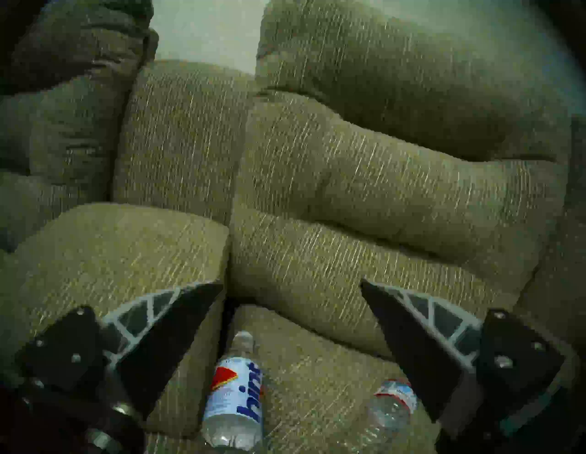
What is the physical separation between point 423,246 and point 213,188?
1.497ft

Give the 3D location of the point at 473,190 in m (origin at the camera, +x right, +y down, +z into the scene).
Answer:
(0.305, -0.054, 0.332)

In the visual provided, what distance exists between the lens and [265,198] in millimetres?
420

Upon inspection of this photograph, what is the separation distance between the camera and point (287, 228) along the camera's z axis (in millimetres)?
429

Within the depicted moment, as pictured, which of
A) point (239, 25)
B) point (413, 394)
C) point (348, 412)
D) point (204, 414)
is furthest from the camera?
point (239, 25)

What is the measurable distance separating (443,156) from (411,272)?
8.68 inches

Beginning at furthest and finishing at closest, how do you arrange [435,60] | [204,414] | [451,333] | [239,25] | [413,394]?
[239,25] > [435,60] > [413,394] > [204,414] > [451,333]

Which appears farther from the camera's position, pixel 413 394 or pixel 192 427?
pixel 413 394

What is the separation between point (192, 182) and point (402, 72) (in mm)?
473

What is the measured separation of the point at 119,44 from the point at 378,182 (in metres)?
0.600

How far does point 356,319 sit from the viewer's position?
0.386 meters

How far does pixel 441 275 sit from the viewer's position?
36.7 centimetres

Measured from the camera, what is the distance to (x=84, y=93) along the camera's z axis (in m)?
0.346

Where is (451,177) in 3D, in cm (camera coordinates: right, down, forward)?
(27.4, -7.8, 34.7)

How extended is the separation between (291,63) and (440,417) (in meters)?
0.479

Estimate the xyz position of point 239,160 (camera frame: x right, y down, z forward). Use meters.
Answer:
(-0.119, -0.148, 0.518)

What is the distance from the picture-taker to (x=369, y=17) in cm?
33.3

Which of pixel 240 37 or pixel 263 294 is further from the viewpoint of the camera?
pixel 240 37

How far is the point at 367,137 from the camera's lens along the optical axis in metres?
0.385

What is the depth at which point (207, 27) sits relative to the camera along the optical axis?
0.617m

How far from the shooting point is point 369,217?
15.48 inches

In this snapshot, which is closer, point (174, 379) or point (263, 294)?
point (174, 379)

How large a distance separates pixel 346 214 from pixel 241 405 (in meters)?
0.330
